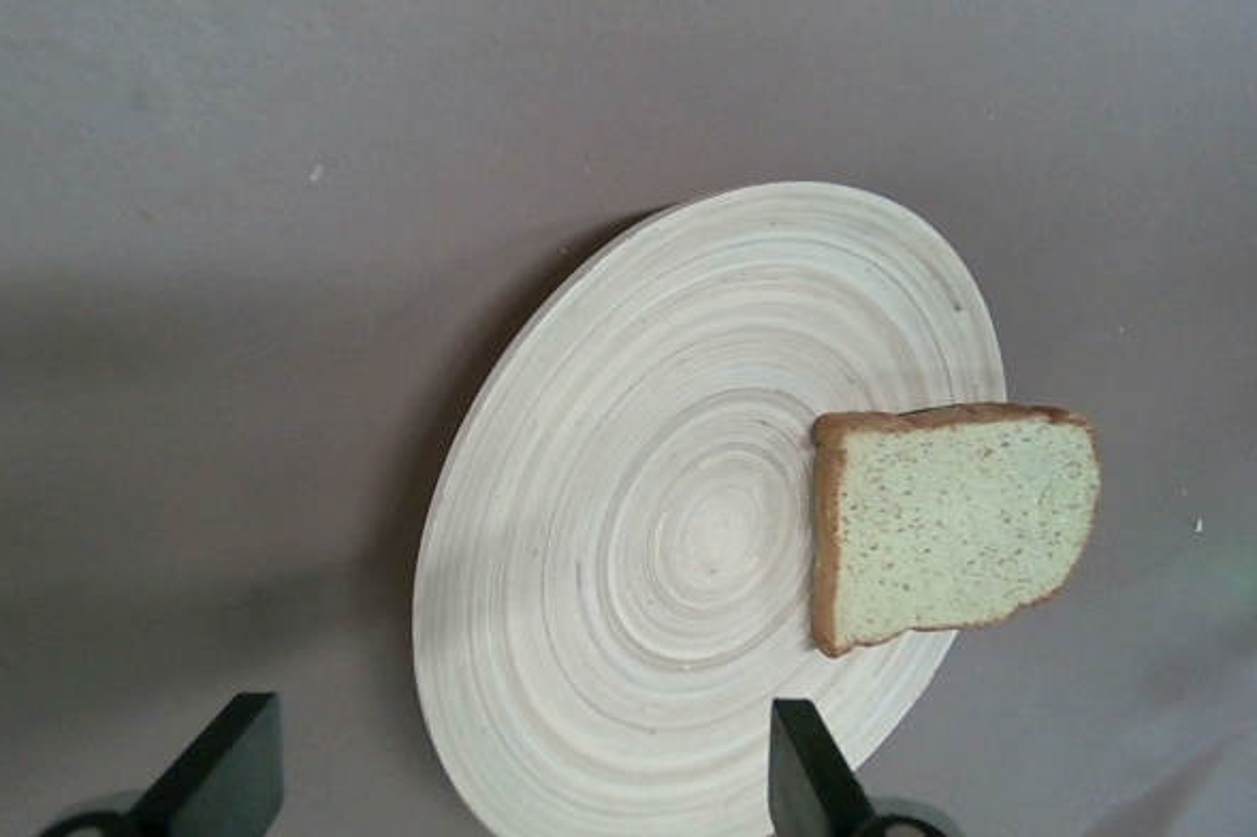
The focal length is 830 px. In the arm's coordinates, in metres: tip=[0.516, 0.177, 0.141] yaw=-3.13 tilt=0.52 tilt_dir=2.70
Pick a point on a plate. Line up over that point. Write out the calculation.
Plate: pixel (613, 586)
Spot straight below the gripper: (356, 470)
Gap right in the image ≈ 0.095 m
Gap up in the image ≈ -0.065 m
Image right, in the arm's axes = (cos(yaw), sin(yaw)) = (cos(-3.13), sin(-3.13)) = (-1.000, -0.012)
Image up, in the arm's axes = (-sin(yaw), cos(yaw)) = (0.012, -1.000)
Move = gap right * image right + gap up * image up = 0.095 * (-1.000, -0.012) + (-0.065) * (0.012, -1.000) = (-0.096, 0.064) m
New position = tip + move = (0.516, 0.177) + (-0.096, 0.064) = (0.420, 0.241) m
Length of the move = sqrt((-0.096)^2 + 0.064^2) = 0.115 m
Lined up already (within 0.02 m)? 0.115 >= 0.02, so no
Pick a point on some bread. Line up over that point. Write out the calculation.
Bread: pixel (955, 511)
Spot straight below the gripper: (356, 470)
Gap right in the image ≈ 0.256 m
Gap up in the image ≈ -0.057 m
Image right, in the arm's axes = (cos(yaw), sin(yaw)) = (cos(-3.13), sin(-3.13)) = (-1.000, -0.012)
Image up, in the arm's axes = (-sin(yaw), cos(yaw)) = (0.012, -1.000)
Move = gap right * image right + gap up * image up = 0.256 * (-1.000, -0.012) + (-0.057) * (0.012, -1.000) = (-0.257, 0.054) m
New position = tip + move = (0.516, 0.177) + (-0.257, 0.054) = (0.259, 0.231) m
Length of the move = sqrt((-0.257)^2 + 0.054^2) = 0.263 m
Lined up already (within 0.02 m)? 0.263 >= 0.02, so no
